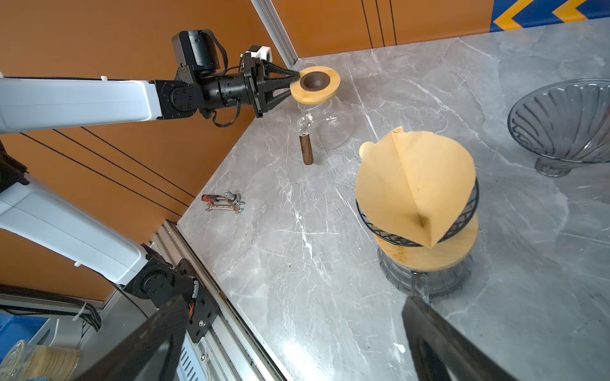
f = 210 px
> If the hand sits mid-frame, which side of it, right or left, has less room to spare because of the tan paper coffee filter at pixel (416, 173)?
right
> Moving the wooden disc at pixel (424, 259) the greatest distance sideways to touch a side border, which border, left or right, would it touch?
left
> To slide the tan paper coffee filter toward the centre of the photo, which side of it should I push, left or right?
right
